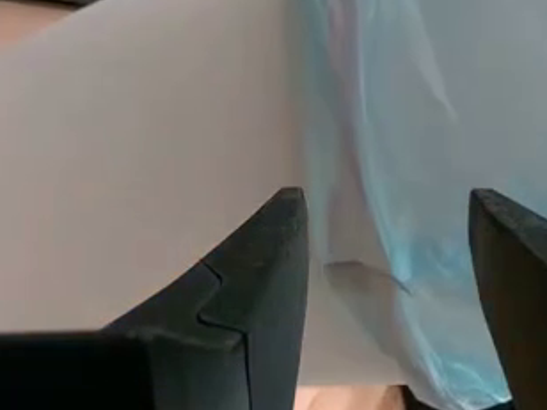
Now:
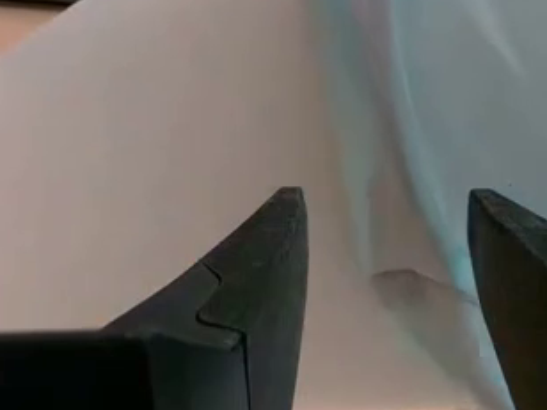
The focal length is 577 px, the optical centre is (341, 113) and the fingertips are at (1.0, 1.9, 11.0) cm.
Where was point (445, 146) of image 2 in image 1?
[394, 164]
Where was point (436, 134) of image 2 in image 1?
[387, 154]
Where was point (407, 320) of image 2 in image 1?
[352, 304]
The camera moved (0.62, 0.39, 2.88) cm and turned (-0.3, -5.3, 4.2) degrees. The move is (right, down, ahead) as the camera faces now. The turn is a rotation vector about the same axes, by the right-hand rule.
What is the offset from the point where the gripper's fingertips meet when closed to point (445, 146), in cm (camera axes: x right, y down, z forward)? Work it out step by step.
In image 1: (394, 164)
Lens distortion: small
With the camera's turn undone = (394, 164) rotated by (0.3, 5.3, -4.2) degrees = (452, 156)
Disparity in y = 156 − 146 = 10 px
Pixels from centre = 156 − 113 = 43 px
Depth = (focal length × move down − pixels from centre × move ahead) ÷ disparity = (577 × 0.39 − 43 × 2.88) ÷ 10 = (225.03 − 123.84) ÷ 10 = 101.19 ÷ 10 = 10.1 cm
Right of the camera = (x − centre x) × depth ÷ focal length = (445 − 341) × 10.1 ÷ 577 = 1.8 cm
Down from the camera = (y − centre y) × depth ÷ focal length = (146 − 113) × 10.1 ÷ 577 = 0.6 cm
Offset = (right, down, depth) − fingertips = (1.8, 0.6, 10.1) − (1.0, 1.9, 11.0) = (0.8, -1.3, -0.9) cm
Is that point where the fingertips would close? maybe
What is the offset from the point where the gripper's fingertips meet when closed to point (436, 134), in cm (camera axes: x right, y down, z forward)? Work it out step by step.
In image 1: (387, 154)
Lens distortion: small
With the camera's turn undone = (387, 154) rotated by (0.3, 5.3, -4.2) degrees = (444, 146)
Disparity in y = 146 − 134 = 12 px
Pixels from centre = 146 − 113 = 33 px
Depth = (focal length × move down − pixels from centre × move ahead) ÷ disparity = (577 × 0.39 − 33 × 2.88) ÷ 12 = (225.03 − 95.04) ÷ 12 = 129.99 ÷ 12 = 10.8 cm
Right of the camera = (x − centre x) × depth ÷ focal length = (436 − 341) × 10.8 ÷ 577 = 1.8 cm
Down from the camera = (y − centre y) × depth ÷ focal length = (134 − 113) × 10.8 ÷ 577 = 0.4 cm
Offset = (right, down, depth) − fingertips = (1.8, 0.4, 10.8) − (1.0, 1.9, 11.0) = (0.8, -1.5, -0.2) cm
Is that point where the fingertips would close? maybe
